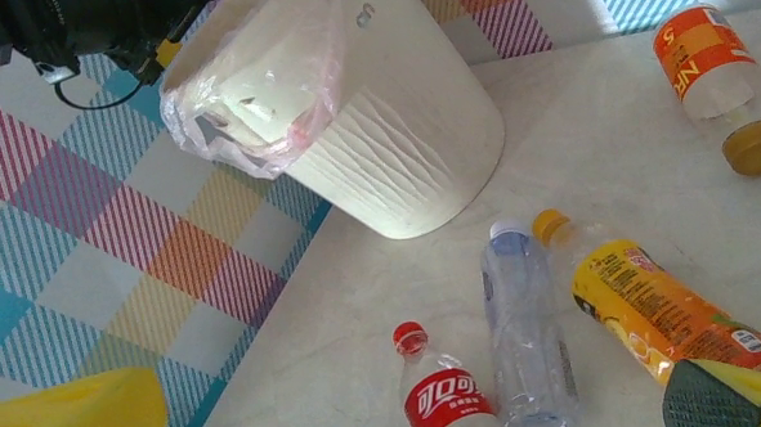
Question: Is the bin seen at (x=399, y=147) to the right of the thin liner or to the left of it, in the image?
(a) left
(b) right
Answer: (b) right

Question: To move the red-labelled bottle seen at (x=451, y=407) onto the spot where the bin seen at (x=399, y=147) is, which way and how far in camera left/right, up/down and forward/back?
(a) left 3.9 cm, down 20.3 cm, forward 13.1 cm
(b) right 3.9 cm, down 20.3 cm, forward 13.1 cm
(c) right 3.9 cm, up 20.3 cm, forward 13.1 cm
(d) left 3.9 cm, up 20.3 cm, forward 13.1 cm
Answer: (d) left 3.9 cm, up 20.3 cm, forward 13.1 cm

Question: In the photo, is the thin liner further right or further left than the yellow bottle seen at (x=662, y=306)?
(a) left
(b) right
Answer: (a) left

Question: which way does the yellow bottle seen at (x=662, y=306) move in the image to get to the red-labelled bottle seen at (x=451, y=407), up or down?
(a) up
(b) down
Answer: (b) down

